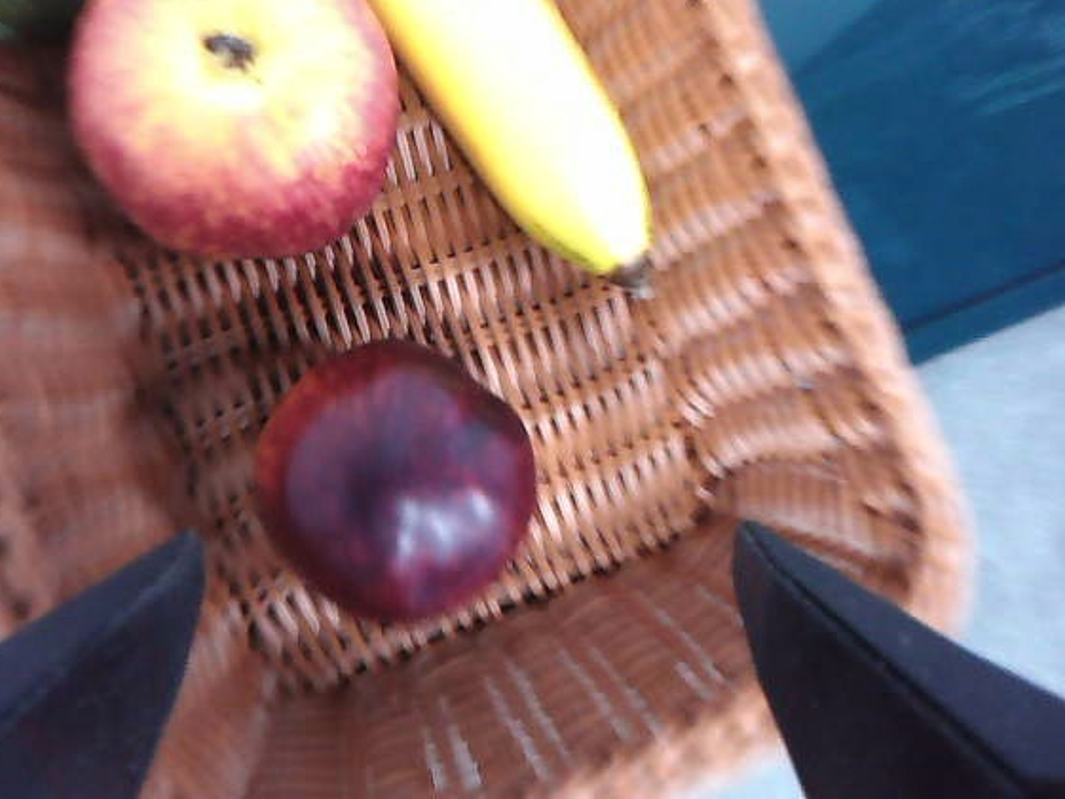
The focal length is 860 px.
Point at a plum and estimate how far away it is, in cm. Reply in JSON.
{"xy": [395, 479], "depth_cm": 17.1}
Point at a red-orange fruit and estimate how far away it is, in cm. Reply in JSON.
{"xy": [232, 90], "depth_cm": 17.1}
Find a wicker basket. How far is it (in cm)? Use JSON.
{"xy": [743, 420], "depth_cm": 22.7}
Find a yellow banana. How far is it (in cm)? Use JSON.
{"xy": [486, 59], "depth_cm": 20.9}
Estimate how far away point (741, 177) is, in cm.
20.8
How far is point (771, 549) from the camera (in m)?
0.111
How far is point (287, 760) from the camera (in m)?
0.202
